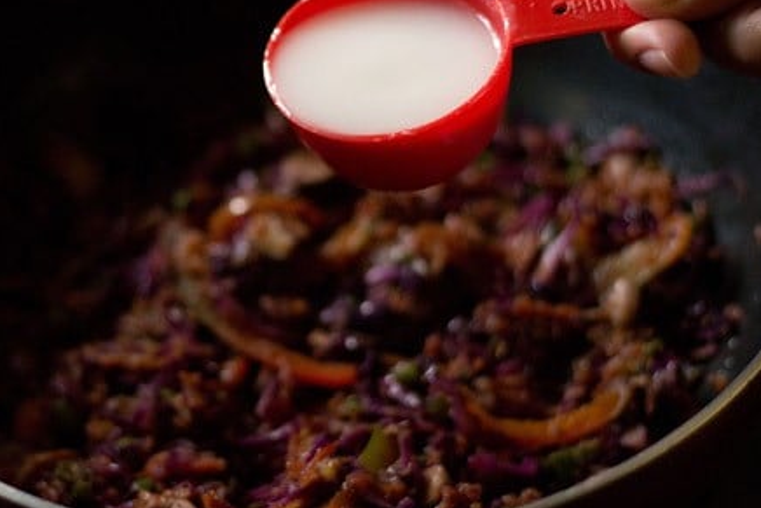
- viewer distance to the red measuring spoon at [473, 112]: 14 inches
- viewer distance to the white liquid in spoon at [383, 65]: 15 inches
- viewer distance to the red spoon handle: 14 inches
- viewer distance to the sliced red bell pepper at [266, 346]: 16 inches
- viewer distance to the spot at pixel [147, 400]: 16 inches
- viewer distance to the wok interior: 19 inches
